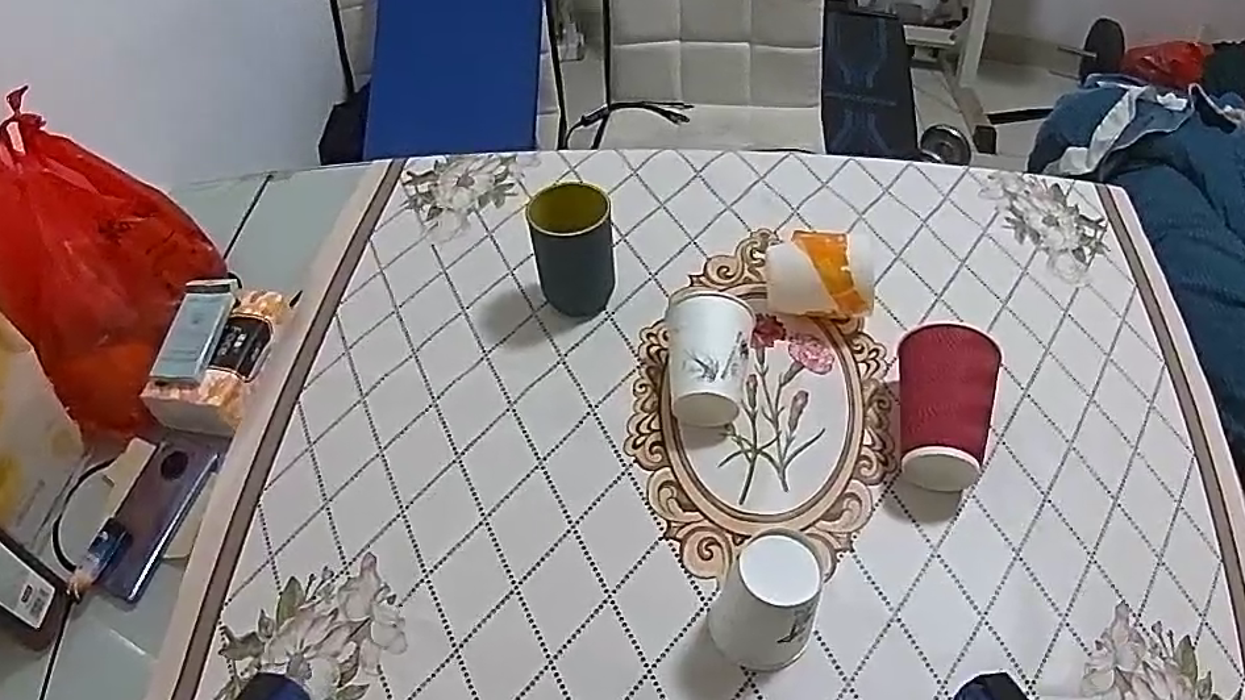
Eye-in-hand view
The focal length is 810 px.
Compared to the oval floral medallion, is the dark green cup more to the left or to the right in this photo? left
On screen, must the oval floral medallion move down or up to reach the dark green cup? up
Is the dark green cup too wide to fit between gripper fingers that open to 0.05 m? yes
